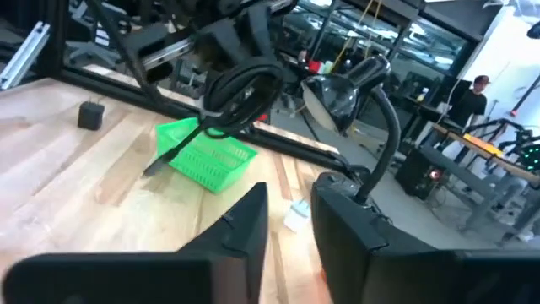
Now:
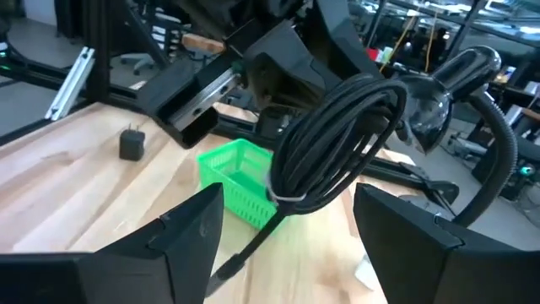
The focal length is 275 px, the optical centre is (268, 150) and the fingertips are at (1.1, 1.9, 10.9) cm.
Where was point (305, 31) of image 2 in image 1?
[240, 28]
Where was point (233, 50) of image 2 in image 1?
[192, 27]
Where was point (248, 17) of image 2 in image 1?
[206, 10]
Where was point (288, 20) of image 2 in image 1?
[231, 18]
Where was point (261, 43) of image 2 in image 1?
[211, 27]
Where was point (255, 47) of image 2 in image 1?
[207, 28]
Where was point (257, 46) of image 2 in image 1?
[208, 27]
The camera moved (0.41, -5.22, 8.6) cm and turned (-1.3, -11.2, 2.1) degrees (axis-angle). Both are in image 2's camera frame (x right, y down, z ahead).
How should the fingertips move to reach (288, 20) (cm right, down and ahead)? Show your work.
In image 1: (231, 18)
Lens distortion: small
Without the rotation = (231, 18) rotated by (1.3, 11.2, -2.1) degrees = (280, 12)
Disparity in x = 280 − 288 = -8 px, too small to triangulate
Estimated depth ≈ 13.3 cm
Right of the camera = (x − centre x) × depth ÷ focal length = (288 − 268) × 13.3 ÷ 275 = 1.0 cm
Down from the camera = (y − centre y) × depth ÷ focal length = (20 − 150) × 13.3 ÷ 275 = -6.3 cm
Offset = (right, down, depth) − fingertips = (1.0, -6.3, 13.3) − (1.1, 1.9, 10.9) = (-0.1, -8.2, 2.4) cm
Would closing now pinch that exact spot? no
